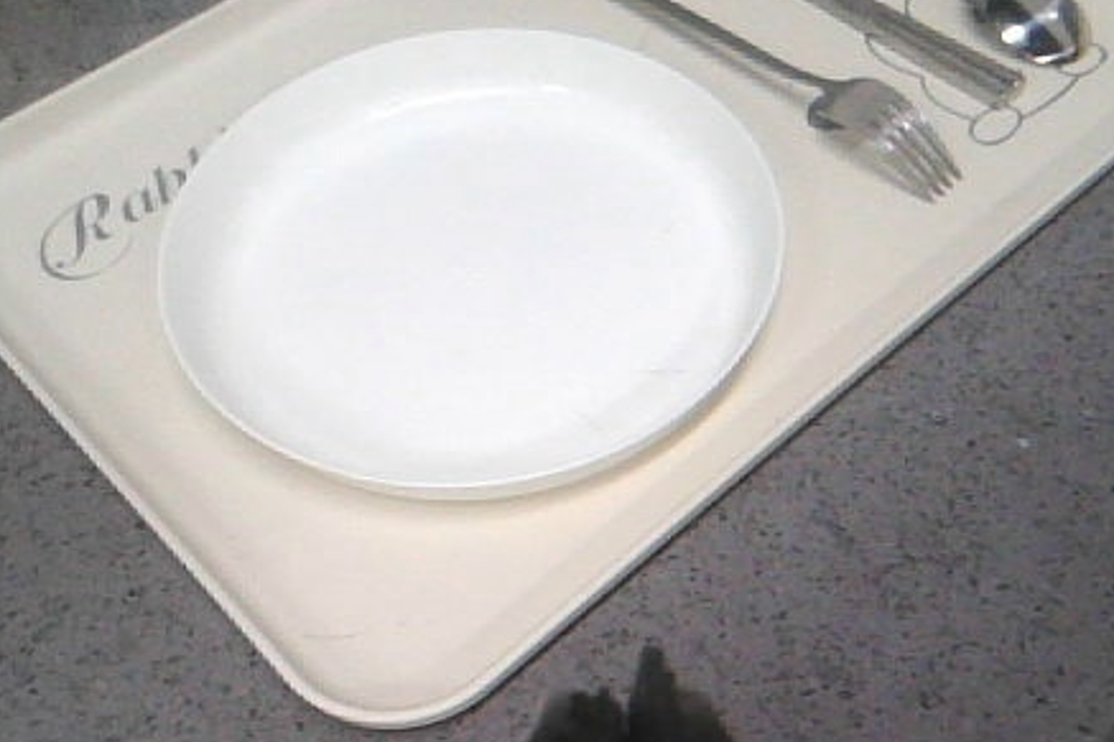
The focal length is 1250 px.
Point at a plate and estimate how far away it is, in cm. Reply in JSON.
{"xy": [467, 261], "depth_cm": 38.8}
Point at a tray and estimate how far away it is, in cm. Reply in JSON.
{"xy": [393, 605], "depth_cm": 32.6}
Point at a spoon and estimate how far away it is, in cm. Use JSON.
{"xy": [1023, 6], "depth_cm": 43.6}
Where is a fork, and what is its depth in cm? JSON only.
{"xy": [865, 113], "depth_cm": 41.0}
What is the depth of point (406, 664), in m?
0.317
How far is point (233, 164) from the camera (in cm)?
39.4
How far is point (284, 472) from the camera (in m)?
0.350
